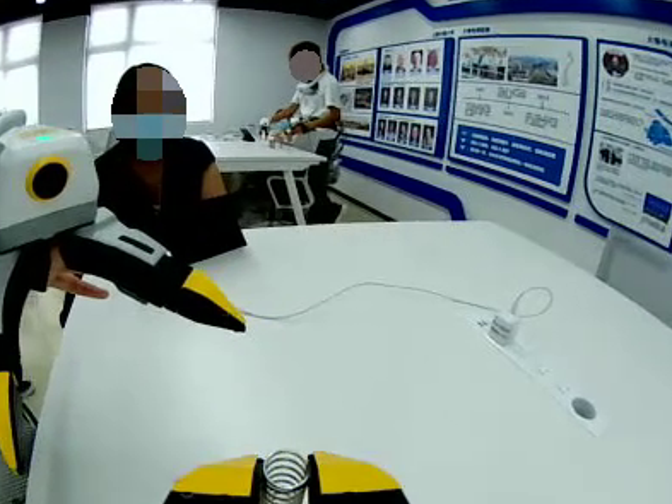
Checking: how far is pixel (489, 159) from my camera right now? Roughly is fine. around 97 in
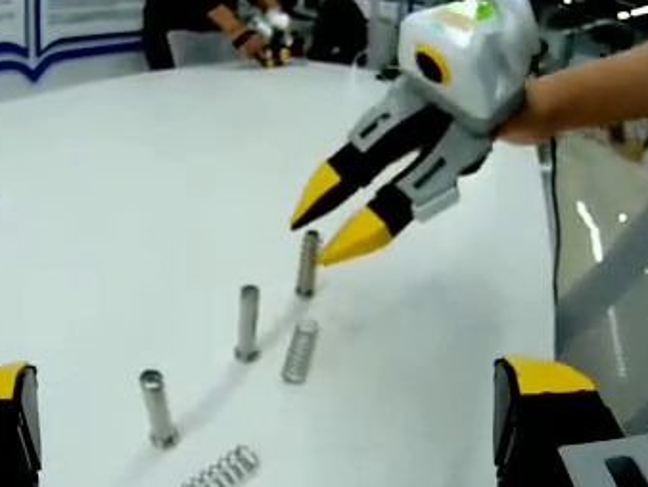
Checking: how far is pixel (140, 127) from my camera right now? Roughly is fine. around 26 in
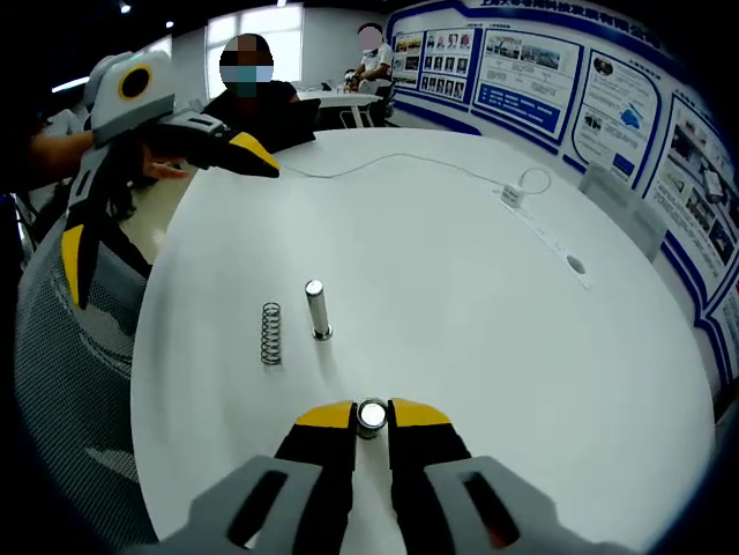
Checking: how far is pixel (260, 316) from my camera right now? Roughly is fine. around 8 in
